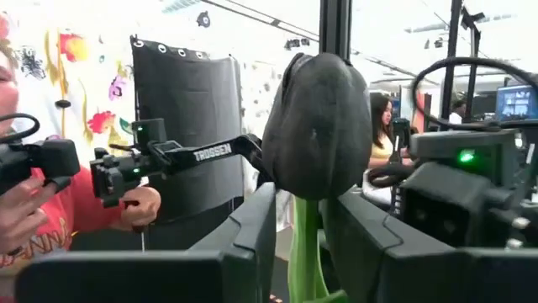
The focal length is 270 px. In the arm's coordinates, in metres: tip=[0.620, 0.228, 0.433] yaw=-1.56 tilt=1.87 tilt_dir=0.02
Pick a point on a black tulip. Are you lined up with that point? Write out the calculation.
Black tulip: at (317, 126)
Where the gripper would land if it went straight down: (290, 248)
Gap right in the picture ≈ 0.003 m
Gap up in the picture ≈ -0.028 m (measured in the arm's xy plane; from this camera angle, the point appears above the landing spot)
Picture right, in the arm's axes = (cos(yaw), sin(yaw)) = (cos(-1.56), sin(-1.56)) = (0.011, -1.000)
Picture up, in the arm's axes = (-sin(yaw), cos(yaw)) = (1.000, 0.011)
Move = gap right * picture right + gap up * picture up = 0.003 * (0.011, -1.000) + (-0.028) * (1.000, 0.011) = (-0.028, -0.003) m
Target = tip + move = (0.620, 0.228) + (-0.028, -0.003) = (0.592, 0.225) m
Distance to move = sqrt((-0.028)^2 + (-0.003)^2) = 0.028 m
Lined up (within 0.02 m)? 0.028 >= 0.02, so no
